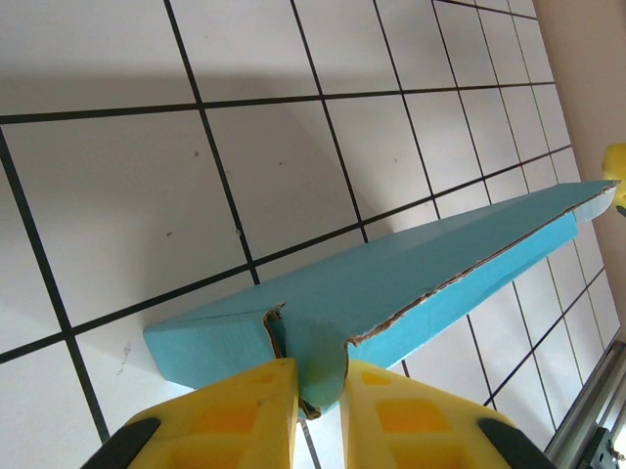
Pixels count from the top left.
the surface at (370, 137) distance to camera: 317 millimetres.
the surface at (74, 95) camera distance: 190 millimetres.
camera-to-surface at (518, 281) distance: 433 millimetres.
the surface at (516, 409) camera distance: 393 millimetres.
depth at the surface at (558, 60): 603 millimetres.
the surface at (520, 64) depth estimate: 523 millimetres.
the surface at (505, 229) camera range: 157 millimetres.
